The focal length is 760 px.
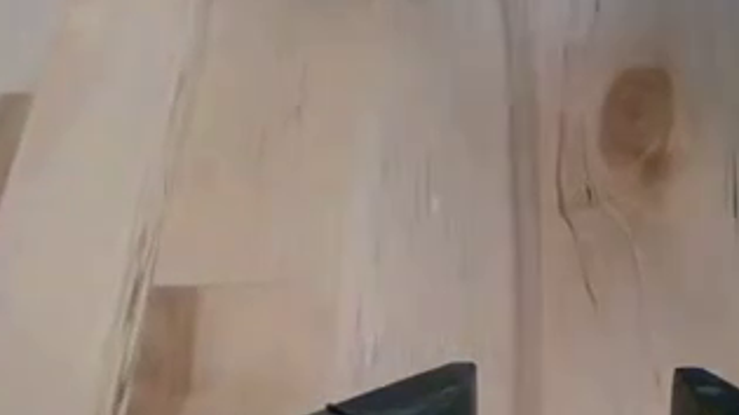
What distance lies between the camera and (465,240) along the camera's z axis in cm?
16.2

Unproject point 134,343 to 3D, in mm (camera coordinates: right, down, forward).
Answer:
(-49, 29, 172)

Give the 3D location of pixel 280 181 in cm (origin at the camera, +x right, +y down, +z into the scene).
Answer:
(-1.9, -0.5, 18.2)

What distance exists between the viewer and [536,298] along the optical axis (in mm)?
151

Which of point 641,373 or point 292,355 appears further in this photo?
point 292,355

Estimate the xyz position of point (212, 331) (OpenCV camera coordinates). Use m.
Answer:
(-0.032, 0.027, 0.168)

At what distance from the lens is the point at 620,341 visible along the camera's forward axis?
0.142 m

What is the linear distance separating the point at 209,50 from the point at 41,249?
0.063 meters

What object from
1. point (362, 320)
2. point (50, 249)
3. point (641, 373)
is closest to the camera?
point (641, 373)

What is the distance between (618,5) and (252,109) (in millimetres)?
92

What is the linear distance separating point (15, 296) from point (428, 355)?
96 millimetres

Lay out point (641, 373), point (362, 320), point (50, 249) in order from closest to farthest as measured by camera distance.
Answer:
point (641, 373), point (362, 320), point (50, 249)

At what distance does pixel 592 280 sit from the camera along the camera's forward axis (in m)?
0.150

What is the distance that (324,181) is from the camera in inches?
7.03

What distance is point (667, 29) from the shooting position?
175 millimetres

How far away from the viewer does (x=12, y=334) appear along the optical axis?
7.11 inches

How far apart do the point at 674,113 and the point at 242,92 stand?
0.103 m

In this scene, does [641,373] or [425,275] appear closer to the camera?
[641,373]

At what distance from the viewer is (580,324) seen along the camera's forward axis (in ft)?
0.480

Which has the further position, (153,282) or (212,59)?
(212,59)

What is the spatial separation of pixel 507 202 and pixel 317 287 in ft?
0.146

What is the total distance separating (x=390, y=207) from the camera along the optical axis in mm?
171
